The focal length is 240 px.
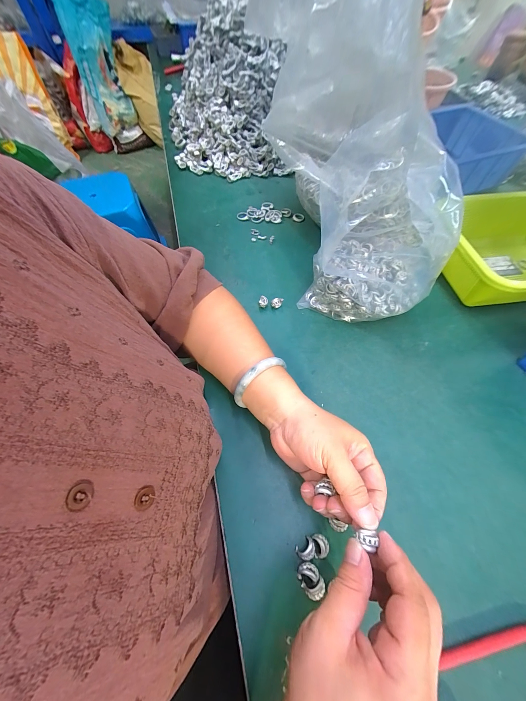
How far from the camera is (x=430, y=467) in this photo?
0.270m

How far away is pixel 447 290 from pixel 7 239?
0.511 m

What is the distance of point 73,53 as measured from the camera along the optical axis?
147.6 centimetres

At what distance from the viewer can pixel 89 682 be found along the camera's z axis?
0.365 ft

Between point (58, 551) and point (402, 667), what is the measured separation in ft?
0.598

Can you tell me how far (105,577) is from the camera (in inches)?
5.12

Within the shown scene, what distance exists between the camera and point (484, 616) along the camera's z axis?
0.694 feet

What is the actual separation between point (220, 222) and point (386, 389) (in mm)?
411

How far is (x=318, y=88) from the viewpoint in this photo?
291 millimetres

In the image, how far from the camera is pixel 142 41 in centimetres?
148.2

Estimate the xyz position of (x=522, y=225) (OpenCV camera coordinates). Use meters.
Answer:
(0.471, -0.227, 0.443)

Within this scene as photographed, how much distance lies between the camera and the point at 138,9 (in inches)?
55.80

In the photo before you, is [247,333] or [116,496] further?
[247,333]

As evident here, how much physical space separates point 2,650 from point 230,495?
0.174m

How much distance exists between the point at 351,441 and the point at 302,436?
44mm

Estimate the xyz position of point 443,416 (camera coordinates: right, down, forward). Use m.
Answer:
(0.219, 0.081, 0.298)

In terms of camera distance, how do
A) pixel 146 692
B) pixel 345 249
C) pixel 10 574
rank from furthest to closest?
1. pixel 345 249
2. pixel 146 692
3. pixel 10 574

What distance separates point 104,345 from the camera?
0.529 ft

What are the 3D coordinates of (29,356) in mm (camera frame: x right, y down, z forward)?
(-126, 3, 132)

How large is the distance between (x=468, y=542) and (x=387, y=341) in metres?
0.231

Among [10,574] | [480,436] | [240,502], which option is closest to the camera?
[10,574]

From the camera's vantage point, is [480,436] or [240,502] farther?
[480,436]

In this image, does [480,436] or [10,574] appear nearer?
[10,574]
